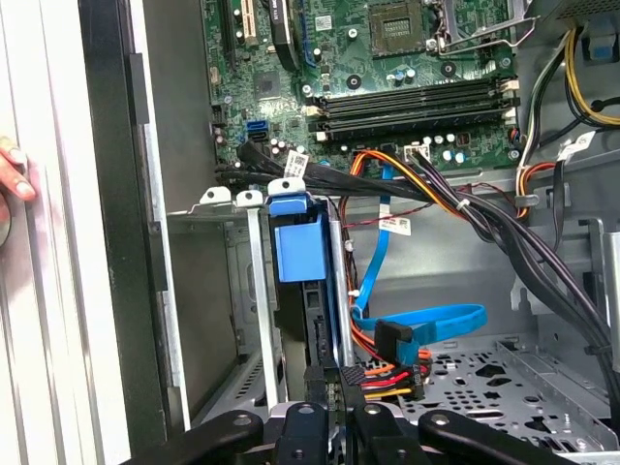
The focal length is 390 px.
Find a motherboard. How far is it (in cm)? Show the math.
Position in the image: (327, 79)
Edges: (209, 85), (517, 85)
Size in pixels = 517 - 209 = 308 px
True size ~ 24.2 cm
Distance = focal length * true size / size in pixels = 390 * 24.2 / 308 = 30.6 cm
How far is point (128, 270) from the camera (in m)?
0.170
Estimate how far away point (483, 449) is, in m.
0.092
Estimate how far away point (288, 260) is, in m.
0.180
